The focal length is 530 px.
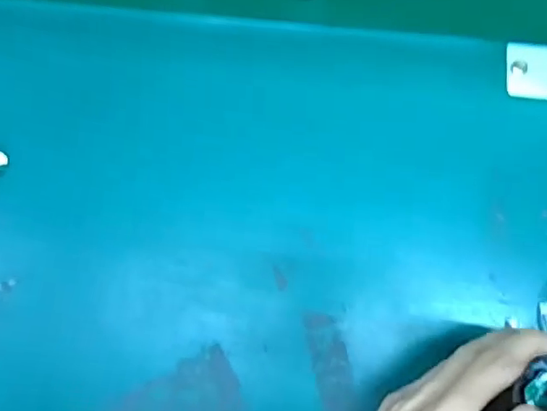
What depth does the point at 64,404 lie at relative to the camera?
1.127 feet

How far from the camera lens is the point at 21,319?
1.178 feet

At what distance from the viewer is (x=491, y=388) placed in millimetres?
260

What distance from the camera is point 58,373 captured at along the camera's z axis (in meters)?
0.348

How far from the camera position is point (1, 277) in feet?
1.199

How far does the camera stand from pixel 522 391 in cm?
28.7

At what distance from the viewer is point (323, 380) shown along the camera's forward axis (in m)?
0.343

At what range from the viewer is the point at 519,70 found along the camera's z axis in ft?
1.233

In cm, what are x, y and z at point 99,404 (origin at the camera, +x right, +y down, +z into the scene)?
(-11.2, 12.7, 34.8)

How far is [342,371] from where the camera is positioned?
13.53 inches
